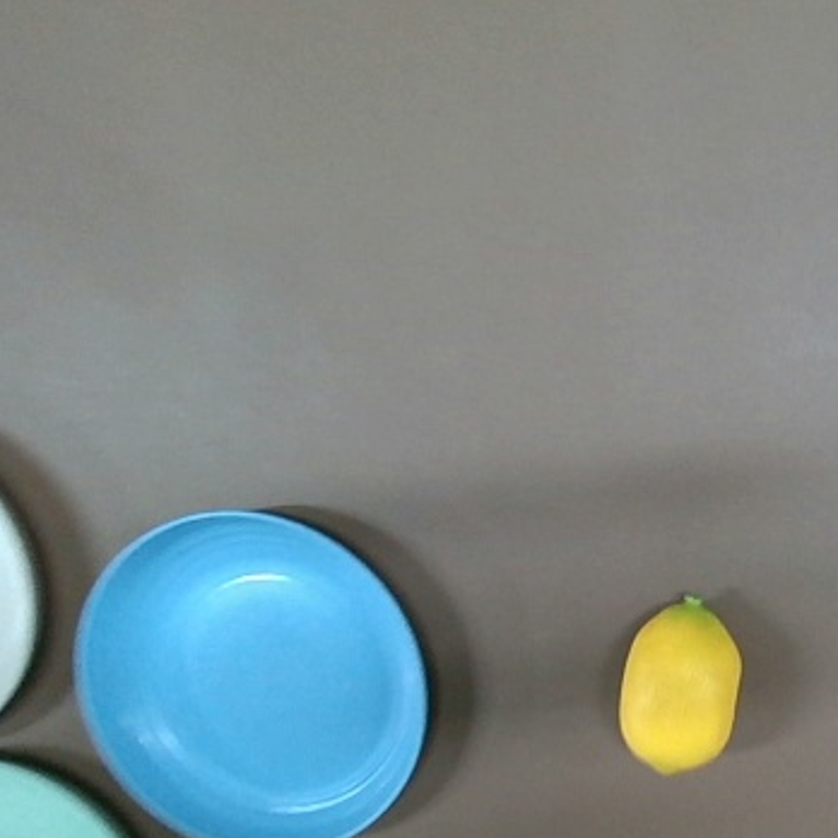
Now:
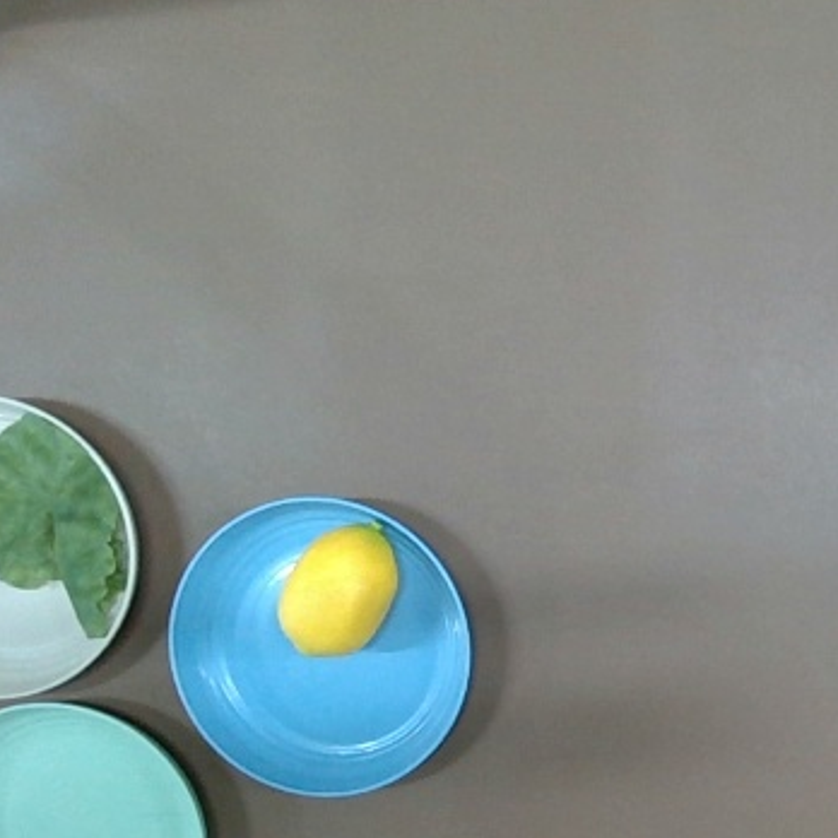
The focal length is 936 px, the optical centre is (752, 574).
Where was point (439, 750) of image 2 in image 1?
[404, 793]
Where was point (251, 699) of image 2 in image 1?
[187, 746]
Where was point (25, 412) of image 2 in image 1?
out of view
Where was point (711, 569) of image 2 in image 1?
[711, 572]
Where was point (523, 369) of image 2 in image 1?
[465, 337]
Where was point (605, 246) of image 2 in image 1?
[554, 173]
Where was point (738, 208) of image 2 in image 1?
[718, 110]
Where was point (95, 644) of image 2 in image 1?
[3, 689]
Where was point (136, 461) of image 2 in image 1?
[22, 473]
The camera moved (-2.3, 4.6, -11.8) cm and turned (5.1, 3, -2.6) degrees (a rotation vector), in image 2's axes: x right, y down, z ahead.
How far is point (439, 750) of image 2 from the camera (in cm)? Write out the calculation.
Match in image 1: (404, 793)
Lens distortion: small
Corrected for the turn = (404, 793) rotated by (-5.1, -3, 2.6) degrees = (325, 871)
Parallax in y = 871 - 750 = 121 px
Pixels from centre = 871 - 574 = 297 px
Depth = (focal length * move down - pixels from centre * move ahead) / parallax = (936 * 4.6 - 297 * (-11.8)) / 121 = (4305.6 - (-3504.6)) / 121 = 7810.2 / 121 = 64.5 cm
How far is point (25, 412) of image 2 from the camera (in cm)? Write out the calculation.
Match in image 1: out of view, so can't triangulate
Estimated depth ≈ 59.9 cm
